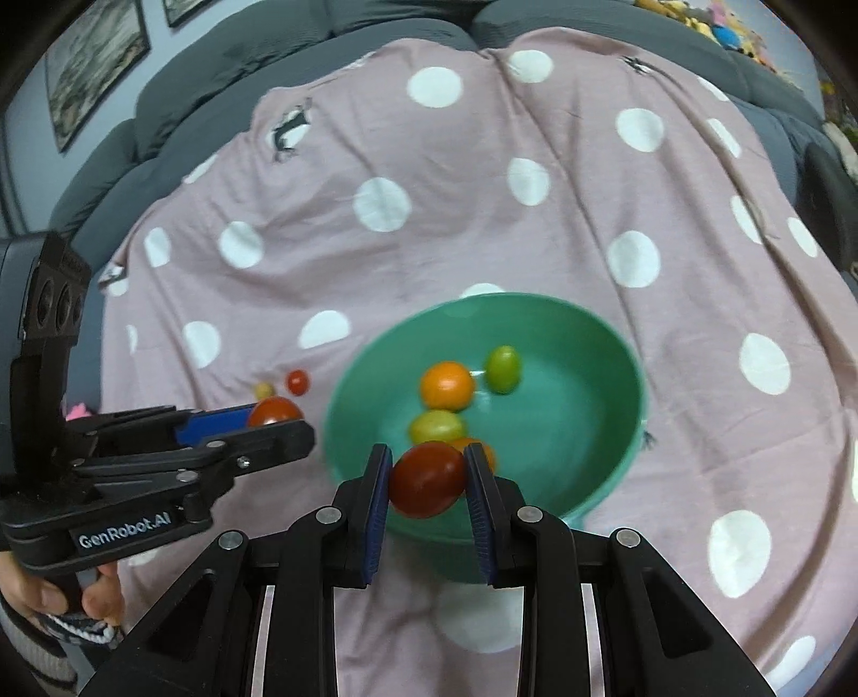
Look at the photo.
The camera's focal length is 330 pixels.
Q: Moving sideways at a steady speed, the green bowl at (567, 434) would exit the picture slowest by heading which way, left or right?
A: Left
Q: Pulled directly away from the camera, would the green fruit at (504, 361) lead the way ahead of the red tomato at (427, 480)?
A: Yes
